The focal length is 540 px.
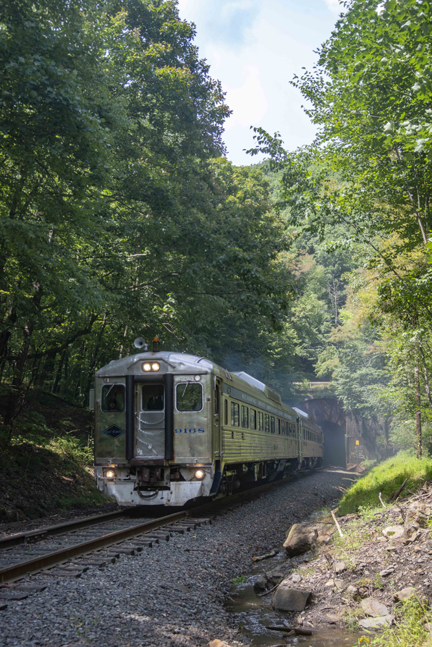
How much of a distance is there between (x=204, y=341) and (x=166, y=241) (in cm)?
414

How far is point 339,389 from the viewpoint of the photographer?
4566cm

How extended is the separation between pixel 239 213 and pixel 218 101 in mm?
7467

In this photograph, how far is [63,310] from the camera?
1130cm

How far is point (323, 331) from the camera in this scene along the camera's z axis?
6875 cm

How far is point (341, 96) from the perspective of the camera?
508 inches

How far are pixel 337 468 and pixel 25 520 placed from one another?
37.7 metres

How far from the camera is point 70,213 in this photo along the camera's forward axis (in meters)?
10.9

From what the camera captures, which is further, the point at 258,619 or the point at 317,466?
the point at 317,466

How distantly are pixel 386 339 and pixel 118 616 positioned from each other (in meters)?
21.6

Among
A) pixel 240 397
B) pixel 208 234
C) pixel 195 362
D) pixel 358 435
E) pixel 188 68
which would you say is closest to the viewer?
pixel 195 362

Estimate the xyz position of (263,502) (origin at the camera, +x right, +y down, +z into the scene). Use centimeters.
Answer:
(124, 469, 1408)

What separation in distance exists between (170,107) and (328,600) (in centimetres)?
1806

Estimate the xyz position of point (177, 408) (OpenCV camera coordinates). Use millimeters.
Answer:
(-765, 1677, 10578)

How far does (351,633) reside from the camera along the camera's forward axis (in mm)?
5371

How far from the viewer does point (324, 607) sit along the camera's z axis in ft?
19.7

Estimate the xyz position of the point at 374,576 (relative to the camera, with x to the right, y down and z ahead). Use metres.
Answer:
(1.83, 2.92, 6.20)

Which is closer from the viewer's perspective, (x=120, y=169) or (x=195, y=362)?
(x=195, y=362)

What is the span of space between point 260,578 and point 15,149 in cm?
836

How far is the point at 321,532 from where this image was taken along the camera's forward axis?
9.84 meters

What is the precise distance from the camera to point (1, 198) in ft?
36.6

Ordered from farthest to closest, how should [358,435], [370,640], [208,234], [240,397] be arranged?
[358,435] → [208,234] → [240,397] → [370,640]

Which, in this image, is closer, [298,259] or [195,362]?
[195,362]
